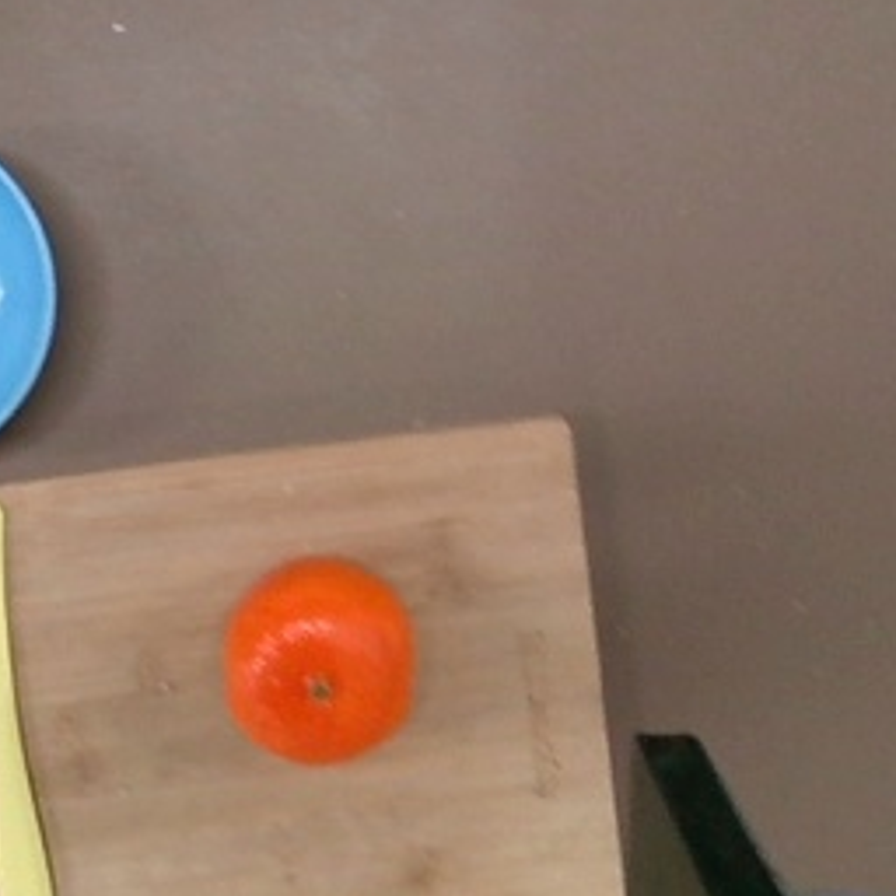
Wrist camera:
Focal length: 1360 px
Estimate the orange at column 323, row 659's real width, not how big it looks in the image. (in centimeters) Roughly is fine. 7 cm
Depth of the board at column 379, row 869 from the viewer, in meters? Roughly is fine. 0.54 m
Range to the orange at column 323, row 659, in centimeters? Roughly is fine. 49 cm
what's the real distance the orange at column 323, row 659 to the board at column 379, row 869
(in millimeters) 120 mm
